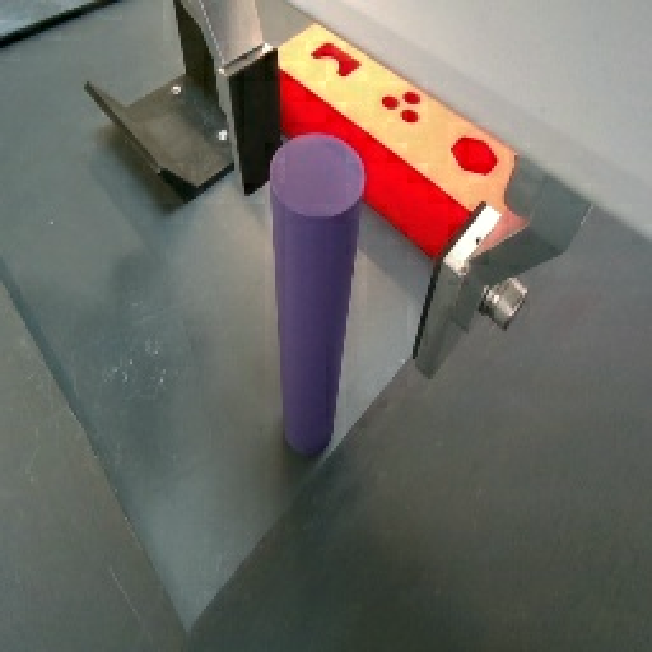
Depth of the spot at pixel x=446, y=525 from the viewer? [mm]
Approx. 153 millimetres.
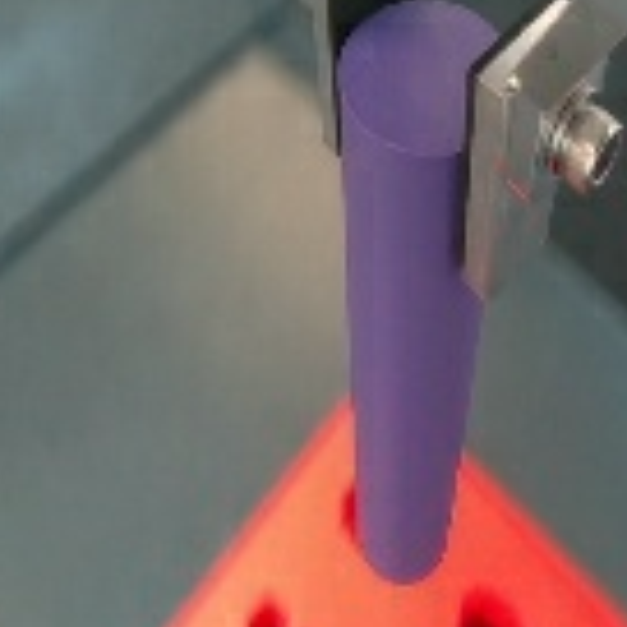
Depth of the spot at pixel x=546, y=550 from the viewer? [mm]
Approx. 363 millimetres.
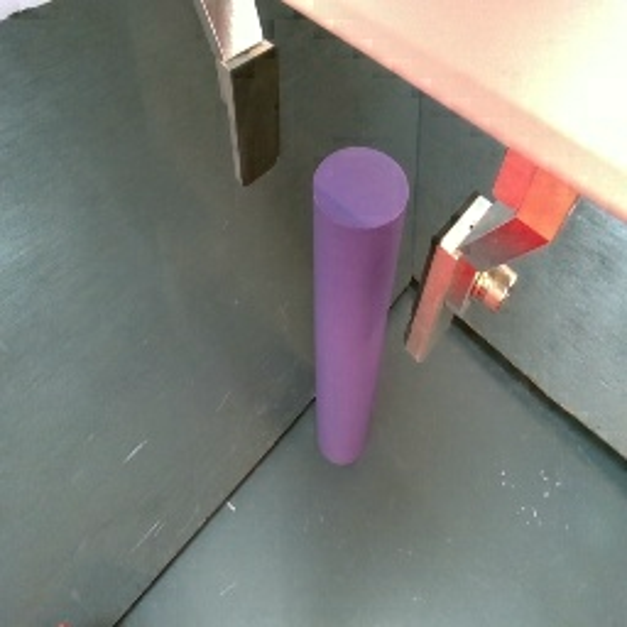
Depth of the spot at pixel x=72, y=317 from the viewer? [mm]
Approx. 183 millimetres.
